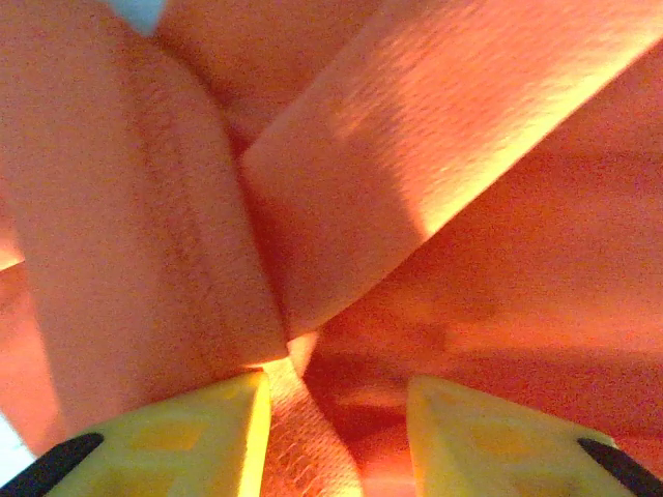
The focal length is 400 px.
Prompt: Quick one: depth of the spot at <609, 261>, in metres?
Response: About 0.096 metres.

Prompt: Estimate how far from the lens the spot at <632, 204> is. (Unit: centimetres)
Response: About 9.2 centimetres.

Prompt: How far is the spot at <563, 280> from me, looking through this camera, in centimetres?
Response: About 9.9 centimetres.

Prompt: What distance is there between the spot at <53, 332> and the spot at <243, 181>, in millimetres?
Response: About 55 millimetres.

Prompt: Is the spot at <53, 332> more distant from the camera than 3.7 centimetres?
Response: Yes.

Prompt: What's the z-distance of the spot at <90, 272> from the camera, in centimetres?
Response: About 8.6 centimetres.

